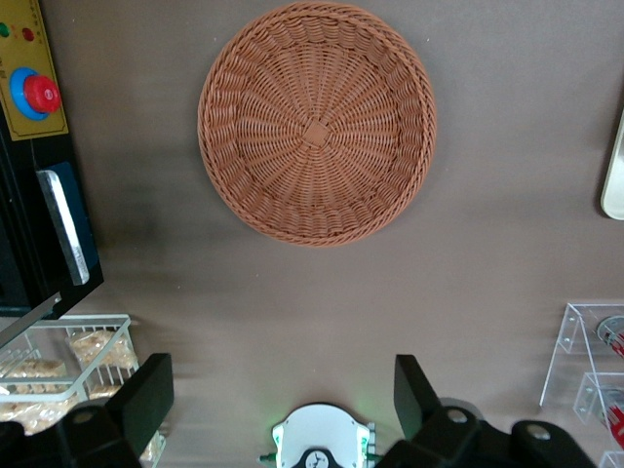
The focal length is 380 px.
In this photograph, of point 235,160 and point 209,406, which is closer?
point 235,160

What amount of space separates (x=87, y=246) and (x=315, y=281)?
338 millimetres

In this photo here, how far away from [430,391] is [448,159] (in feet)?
1.497

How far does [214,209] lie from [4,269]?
0.261 m

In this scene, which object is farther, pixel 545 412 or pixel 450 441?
pixel 545 412

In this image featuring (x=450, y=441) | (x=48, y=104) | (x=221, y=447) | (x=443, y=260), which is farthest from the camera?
(x=221, y=447)

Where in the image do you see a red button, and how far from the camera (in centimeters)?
(42,95), 44.2 centimeters

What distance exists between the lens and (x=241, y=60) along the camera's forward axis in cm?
45.5

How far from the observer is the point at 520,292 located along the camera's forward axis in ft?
1.959

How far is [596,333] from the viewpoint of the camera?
61.7cm

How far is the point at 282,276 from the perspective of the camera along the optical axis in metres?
0.606

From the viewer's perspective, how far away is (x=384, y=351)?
65.5 cm

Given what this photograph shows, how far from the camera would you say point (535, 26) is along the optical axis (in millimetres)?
453

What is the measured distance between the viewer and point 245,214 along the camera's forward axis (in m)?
0.511

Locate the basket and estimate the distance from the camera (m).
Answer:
(318, 121), 0.499 m

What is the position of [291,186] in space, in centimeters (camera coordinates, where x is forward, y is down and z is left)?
(53.5, -7.4, 3.3)

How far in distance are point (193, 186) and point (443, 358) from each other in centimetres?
50.2

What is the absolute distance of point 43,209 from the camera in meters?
0.460

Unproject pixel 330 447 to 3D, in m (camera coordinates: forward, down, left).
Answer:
(0.628, 0.347, -0.026)
